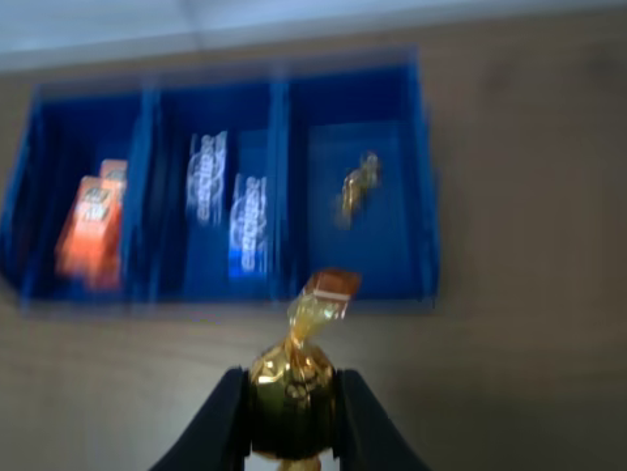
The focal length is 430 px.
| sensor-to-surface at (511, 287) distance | 0.320 metres |
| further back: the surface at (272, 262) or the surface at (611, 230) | the surface at (611, 230) |
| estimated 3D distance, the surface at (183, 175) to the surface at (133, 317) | 0.121 metres |
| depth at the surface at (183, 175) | 0.347 metres |
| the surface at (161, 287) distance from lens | 0.306 metres |
